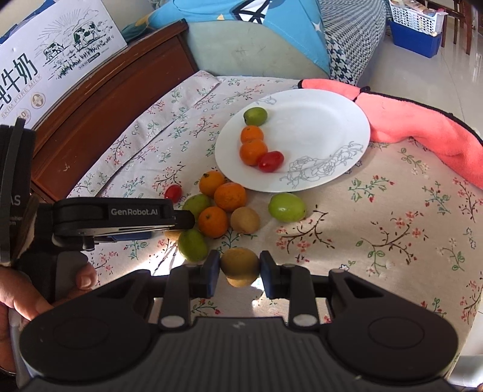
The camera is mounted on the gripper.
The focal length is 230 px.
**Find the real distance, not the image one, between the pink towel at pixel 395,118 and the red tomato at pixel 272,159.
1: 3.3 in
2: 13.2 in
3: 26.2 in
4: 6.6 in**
4

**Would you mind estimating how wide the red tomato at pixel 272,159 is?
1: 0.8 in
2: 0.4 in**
1

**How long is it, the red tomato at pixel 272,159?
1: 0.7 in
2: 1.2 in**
2

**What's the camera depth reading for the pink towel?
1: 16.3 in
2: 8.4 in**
2

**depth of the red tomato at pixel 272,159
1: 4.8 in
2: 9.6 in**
2

